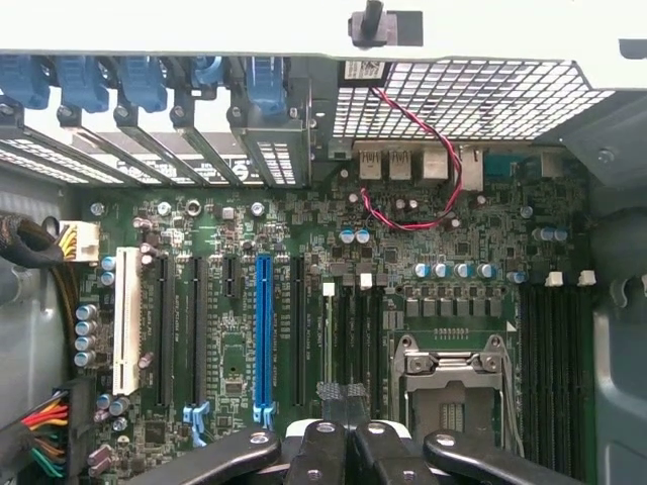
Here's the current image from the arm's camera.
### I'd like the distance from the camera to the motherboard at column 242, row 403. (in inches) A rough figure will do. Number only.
10

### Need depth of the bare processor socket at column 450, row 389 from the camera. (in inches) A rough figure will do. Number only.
10

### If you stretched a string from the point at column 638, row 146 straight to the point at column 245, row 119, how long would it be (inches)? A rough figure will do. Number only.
7

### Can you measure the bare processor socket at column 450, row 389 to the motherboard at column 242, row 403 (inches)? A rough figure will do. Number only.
5

